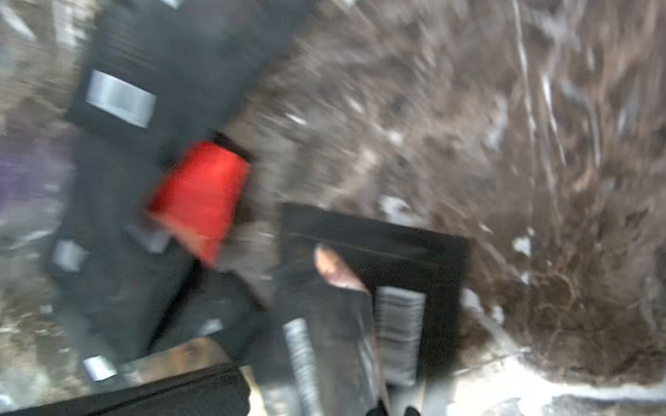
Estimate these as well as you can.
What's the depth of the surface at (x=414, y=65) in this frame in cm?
13.2
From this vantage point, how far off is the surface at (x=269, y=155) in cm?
17.7
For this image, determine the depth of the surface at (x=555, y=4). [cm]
10.4
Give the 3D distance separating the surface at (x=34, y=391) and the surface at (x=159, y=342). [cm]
24.8
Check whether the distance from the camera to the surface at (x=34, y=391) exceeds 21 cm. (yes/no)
Yes
